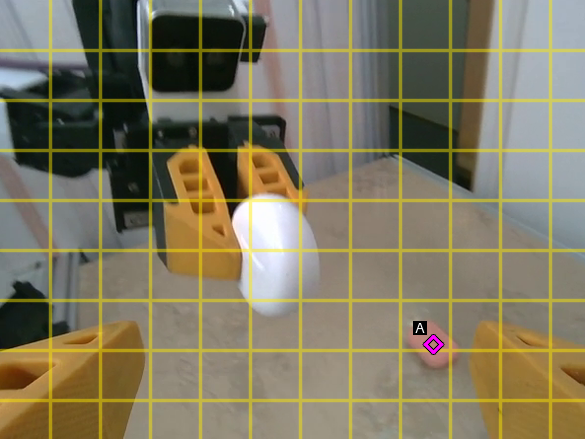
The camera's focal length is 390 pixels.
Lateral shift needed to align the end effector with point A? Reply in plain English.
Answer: Probably 15.1 centimeters right.
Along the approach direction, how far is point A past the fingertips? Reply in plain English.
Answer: Roughly 27.4 centimeters ahead of the tips.
